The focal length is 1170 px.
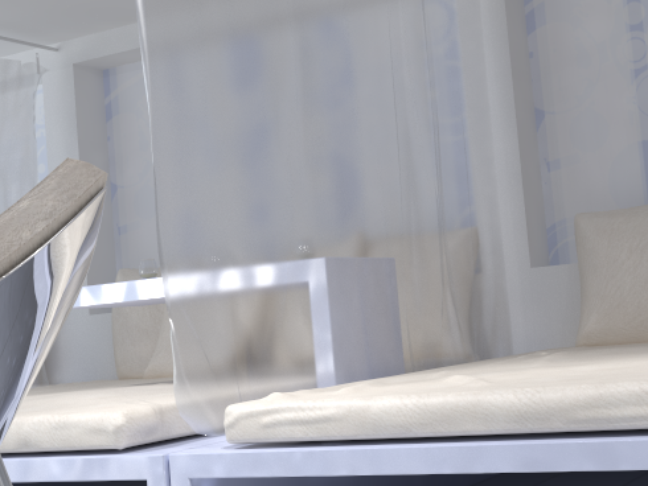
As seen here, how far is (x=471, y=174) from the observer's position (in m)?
4.20

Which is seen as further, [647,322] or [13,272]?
[647,322]

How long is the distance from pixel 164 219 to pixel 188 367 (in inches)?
13.8

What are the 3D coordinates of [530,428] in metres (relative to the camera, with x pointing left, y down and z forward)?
(-0.39, 0.35, 2.21)

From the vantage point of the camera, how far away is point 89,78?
223 inches

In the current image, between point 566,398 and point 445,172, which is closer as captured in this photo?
point 566,398

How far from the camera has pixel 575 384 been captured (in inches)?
86.2

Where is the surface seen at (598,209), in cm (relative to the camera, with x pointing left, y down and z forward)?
(-105, -13, 441)

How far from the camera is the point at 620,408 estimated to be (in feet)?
6.94

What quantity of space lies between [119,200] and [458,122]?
213 centimetres

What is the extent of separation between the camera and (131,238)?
5.65 metres

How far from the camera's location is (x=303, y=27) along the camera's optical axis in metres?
3.31

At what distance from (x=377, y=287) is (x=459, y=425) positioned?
1.25m

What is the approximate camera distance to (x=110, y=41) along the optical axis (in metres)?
5.47

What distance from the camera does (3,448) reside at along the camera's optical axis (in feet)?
9.62

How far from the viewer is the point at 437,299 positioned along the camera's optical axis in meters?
3.82

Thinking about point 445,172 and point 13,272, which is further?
point 445,172

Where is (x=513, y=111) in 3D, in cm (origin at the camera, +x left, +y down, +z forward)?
(-72, -50, 439)

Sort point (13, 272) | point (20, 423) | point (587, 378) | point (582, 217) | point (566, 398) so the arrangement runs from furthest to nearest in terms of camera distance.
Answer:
point (582, 217) → point (20, 423) → point (587, 378) → point (566, 398) → point (13, 272)

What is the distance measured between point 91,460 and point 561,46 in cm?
259

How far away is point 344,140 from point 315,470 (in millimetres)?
1253

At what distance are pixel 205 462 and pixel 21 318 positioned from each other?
4.65ft

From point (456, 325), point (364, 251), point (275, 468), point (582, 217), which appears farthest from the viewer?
point (582, 217)
